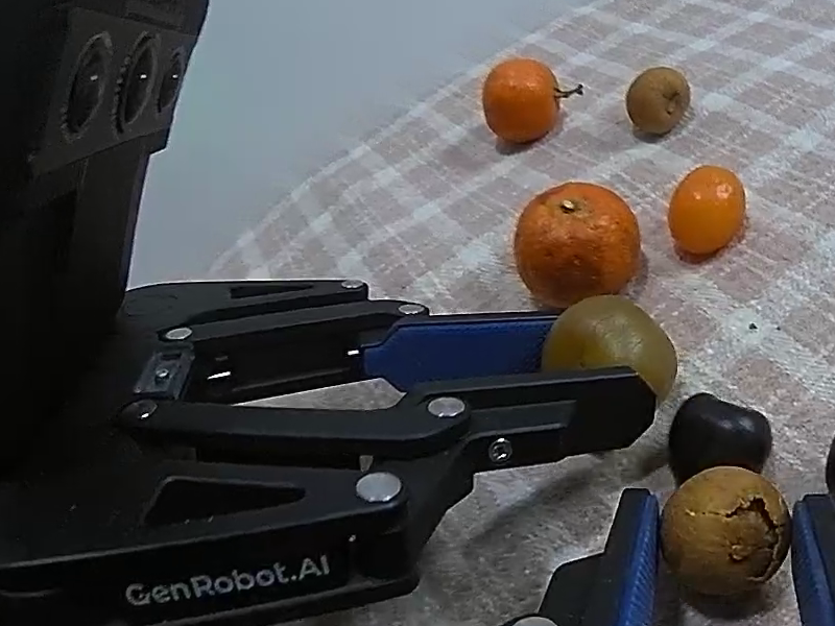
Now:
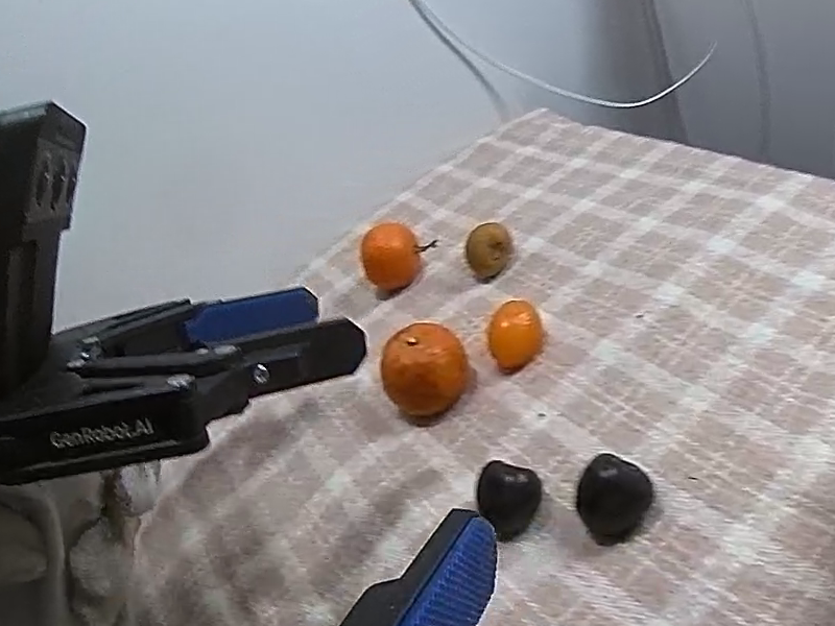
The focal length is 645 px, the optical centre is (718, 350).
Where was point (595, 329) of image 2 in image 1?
[818, 216]
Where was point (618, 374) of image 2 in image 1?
out of view
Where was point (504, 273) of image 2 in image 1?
[677, 133]
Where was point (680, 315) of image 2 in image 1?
out of view
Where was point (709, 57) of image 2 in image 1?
out of view
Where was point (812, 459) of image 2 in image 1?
out of view
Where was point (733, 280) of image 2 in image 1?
out of view
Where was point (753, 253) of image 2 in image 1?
out of view
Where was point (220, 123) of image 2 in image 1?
out of view
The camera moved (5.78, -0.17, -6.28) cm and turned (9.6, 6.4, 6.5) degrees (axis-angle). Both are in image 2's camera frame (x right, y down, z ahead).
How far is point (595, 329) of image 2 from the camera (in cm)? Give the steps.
Match in image 1: (818, 216)
Lens distortion: small
Without the rotation = (818, 216) rotated by (-9.6, -6.4, -6.5) degrees = (735, 321)
Disparity in x = 735 − 595 = 140 px
Pixels from centre = 735 − 718 = 17 px
Depth = (focal length × move right − pixels from centre × move ahead) / disparity = (645 × 5.78 − 17 × (-6.28)) / 140 = (3728.1 − (-106.76)) / 140 = 3834.86 / 140 = 27.4 cm
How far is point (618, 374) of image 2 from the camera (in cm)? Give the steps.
Match in image 1: out of view, so can't triangulate
Depth ≈ 24.9 cm
